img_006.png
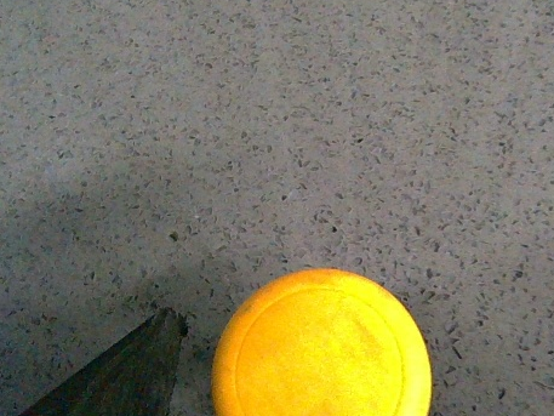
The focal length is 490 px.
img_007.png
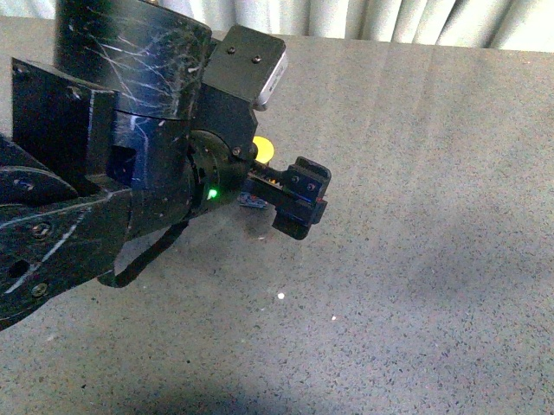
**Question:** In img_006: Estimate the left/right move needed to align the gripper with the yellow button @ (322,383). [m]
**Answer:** 0.010 to the left

